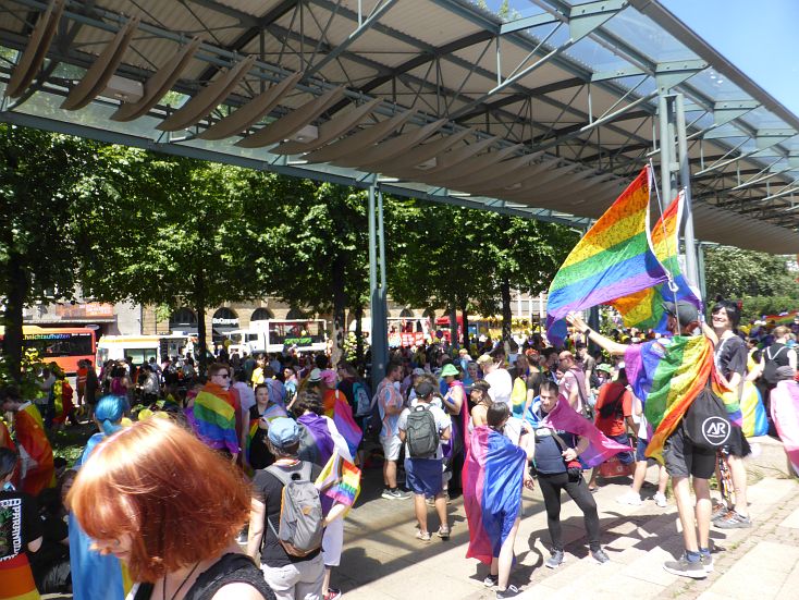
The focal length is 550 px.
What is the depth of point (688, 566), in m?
3.717
